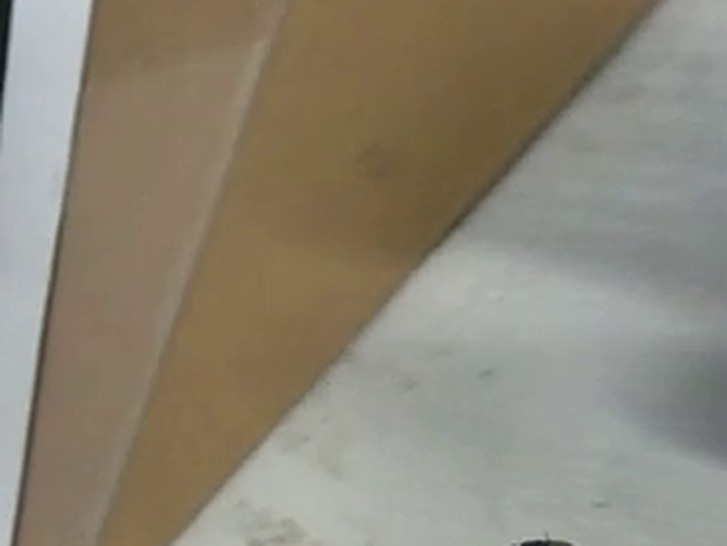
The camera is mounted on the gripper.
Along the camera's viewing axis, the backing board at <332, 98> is 17.2 cm out.
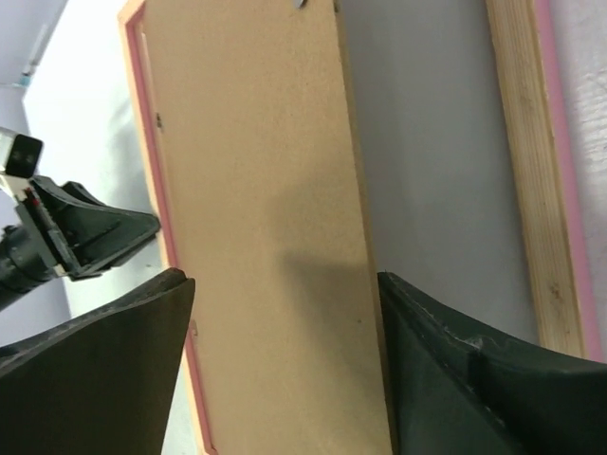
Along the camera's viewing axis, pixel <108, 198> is 52.2 cm out.
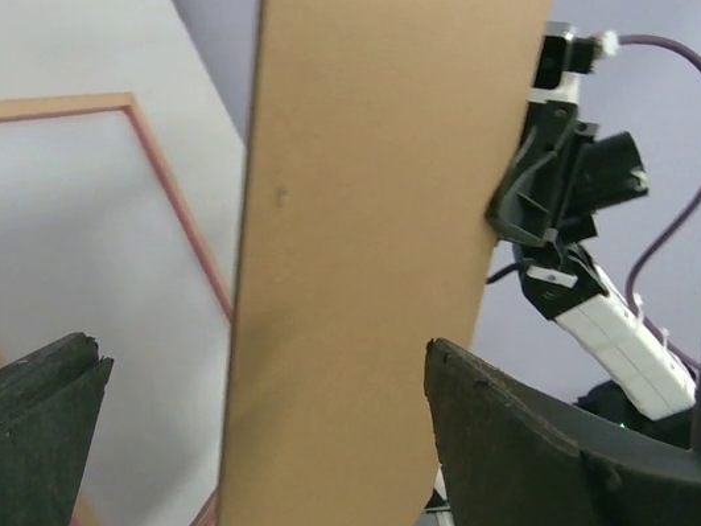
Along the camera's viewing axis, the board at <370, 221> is 21.7 cm out.
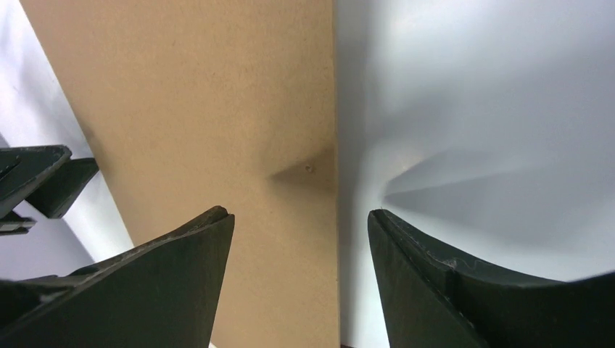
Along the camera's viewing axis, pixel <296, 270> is 22.6 cm out.
